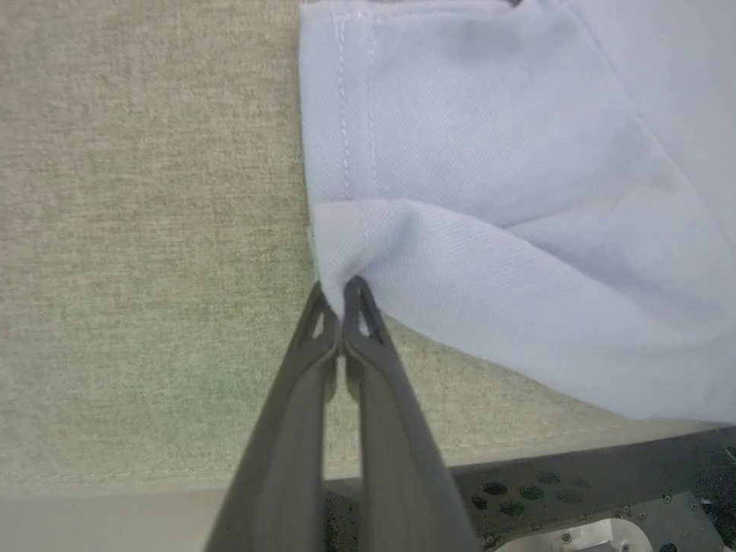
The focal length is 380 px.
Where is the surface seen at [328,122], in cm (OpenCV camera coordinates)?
(-1.1, -4.2, 10.0)

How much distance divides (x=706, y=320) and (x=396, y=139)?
4.55 inches

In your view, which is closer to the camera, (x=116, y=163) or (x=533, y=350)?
(x=116, y=163)

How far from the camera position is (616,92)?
0.113m

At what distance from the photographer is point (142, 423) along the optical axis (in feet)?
0.362

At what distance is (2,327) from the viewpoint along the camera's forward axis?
0.096 metres

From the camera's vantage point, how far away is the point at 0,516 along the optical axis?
111 mm

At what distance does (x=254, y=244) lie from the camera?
0.343 feet

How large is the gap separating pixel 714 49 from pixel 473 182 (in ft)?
0.299

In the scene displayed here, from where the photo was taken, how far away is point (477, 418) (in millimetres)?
134

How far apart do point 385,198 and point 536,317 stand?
56 mm

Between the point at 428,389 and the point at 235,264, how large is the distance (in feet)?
0.246

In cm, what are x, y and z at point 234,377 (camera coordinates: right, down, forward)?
(-4.1, 3.2, 11.2)

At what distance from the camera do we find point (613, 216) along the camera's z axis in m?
0.115

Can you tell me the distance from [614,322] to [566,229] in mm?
32

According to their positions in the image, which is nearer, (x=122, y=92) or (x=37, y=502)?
(x=122, y=92)

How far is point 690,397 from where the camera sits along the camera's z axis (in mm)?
141

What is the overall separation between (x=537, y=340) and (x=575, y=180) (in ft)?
0.160

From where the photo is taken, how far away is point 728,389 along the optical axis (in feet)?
0.470

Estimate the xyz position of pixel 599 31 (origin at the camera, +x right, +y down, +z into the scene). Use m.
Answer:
(0.067, -0.071, 0.109)
